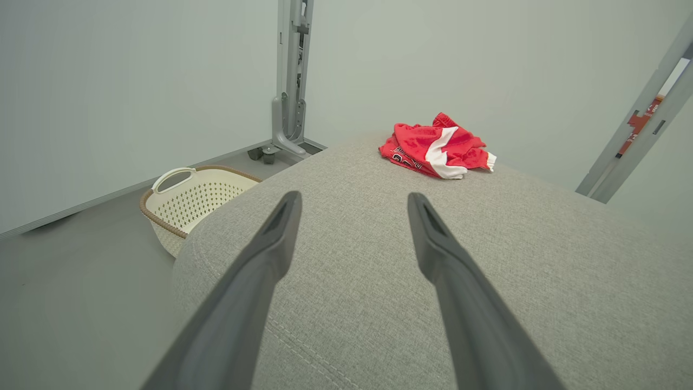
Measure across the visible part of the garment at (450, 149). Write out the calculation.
Actual span ≈ 17.8 cm
Opposite edges: (394, 129), (493, 165)
Span in pixels = √((493 − 394)² + (165 − 129)²) = 105 px
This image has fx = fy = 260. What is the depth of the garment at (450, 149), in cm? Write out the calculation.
Depth = focal length × actual span / span in pixels = 260 × 17.8 / 105 = 44.1 cm
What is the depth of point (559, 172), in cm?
71.6
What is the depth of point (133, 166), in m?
0.666
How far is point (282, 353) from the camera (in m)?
0.212
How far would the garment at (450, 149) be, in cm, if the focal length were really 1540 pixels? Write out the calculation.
Depth = focal length × actual span / span in pixels = 1540 × 17.8 / 105 = 261.1 cm
